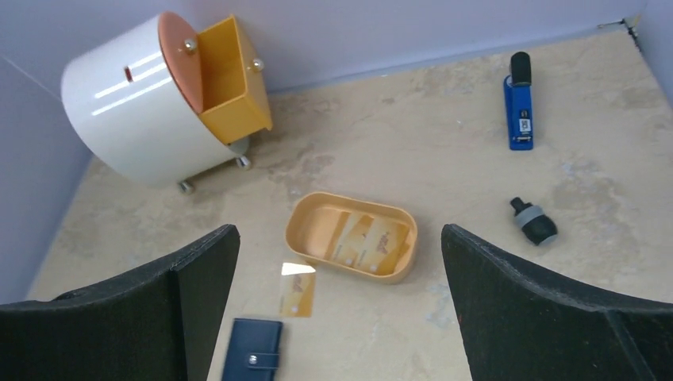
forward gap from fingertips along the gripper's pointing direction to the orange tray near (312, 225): 22.2 cm
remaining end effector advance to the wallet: 2.9 cm
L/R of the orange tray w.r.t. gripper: left
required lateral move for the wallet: left
